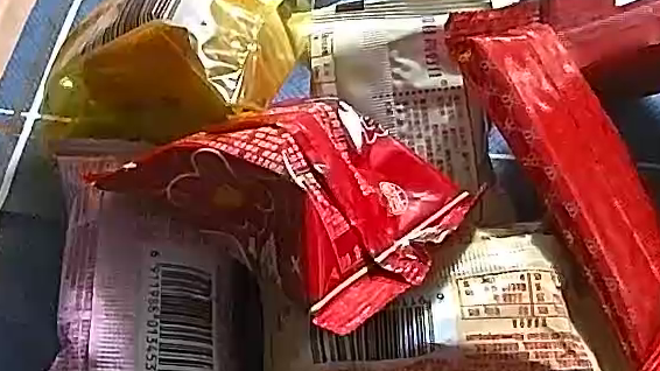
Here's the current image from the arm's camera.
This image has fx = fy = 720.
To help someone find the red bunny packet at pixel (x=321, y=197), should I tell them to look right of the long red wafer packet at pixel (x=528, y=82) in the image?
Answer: no
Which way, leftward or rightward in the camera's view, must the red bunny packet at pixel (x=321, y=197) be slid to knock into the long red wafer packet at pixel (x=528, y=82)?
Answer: rightward
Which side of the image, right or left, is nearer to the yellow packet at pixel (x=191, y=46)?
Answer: left
